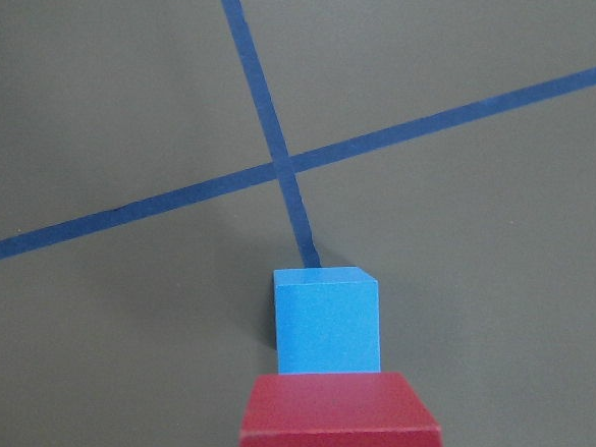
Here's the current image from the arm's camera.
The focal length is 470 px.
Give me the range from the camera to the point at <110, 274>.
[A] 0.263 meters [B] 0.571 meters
[A] 0.263 meters
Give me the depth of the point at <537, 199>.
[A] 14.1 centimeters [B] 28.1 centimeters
[B] 28.1 centimeters
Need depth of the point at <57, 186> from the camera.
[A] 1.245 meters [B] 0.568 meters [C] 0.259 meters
[C] 0.259 meters
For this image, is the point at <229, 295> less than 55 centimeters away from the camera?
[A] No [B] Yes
[B] Yes
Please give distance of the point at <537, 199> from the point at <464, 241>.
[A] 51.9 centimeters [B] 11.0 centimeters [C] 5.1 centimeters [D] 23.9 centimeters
[C] 5.1 centimeters
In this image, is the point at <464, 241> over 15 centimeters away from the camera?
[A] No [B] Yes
[B] Yes
